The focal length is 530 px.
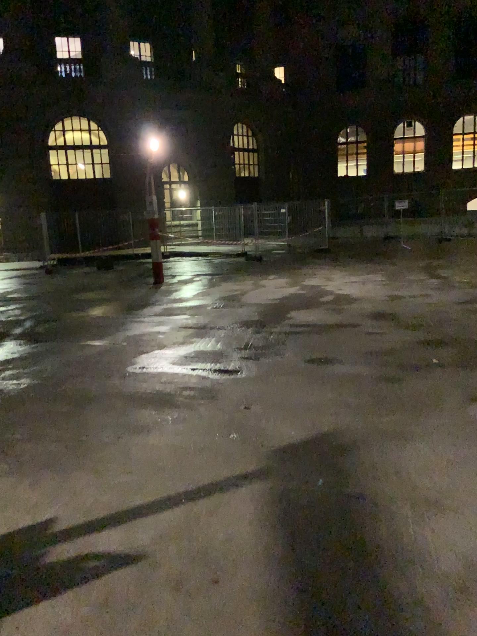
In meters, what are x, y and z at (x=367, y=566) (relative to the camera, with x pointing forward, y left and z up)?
(1.91, -0.47, -0.92)

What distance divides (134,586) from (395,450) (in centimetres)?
157

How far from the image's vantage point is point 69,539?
2166 millimetres

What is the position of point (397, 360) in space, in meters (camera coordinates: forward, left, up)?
(4.62, -1.40, -0.43)

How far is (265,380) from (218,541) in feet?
7.25

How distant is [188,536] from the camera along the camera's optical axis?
2.13 meters

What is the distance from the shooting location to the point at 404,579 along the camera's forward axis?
72.3 inches

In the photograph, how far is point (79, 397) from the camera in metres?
3.97

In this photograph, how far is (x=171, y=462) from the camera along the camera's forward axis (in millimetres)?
2812

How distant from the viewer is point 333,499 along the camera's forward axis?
2367mm

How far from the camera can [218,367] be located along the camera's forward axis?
184 inches

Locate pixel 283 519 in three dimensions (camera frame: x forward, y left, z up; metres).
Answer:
(2.22, -0.19, -0.88)

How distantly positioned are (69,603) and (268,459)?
1244 millimetres

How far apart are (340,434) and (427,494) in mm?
754

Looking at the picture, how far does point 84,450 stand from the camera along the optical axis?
3.03 metres

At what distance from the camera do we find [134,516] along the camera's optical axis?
2299 millimetres

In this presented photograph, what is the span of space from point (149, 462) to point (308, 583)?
1232 millimetres

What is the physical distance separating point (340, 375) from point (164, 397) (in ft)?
4.71
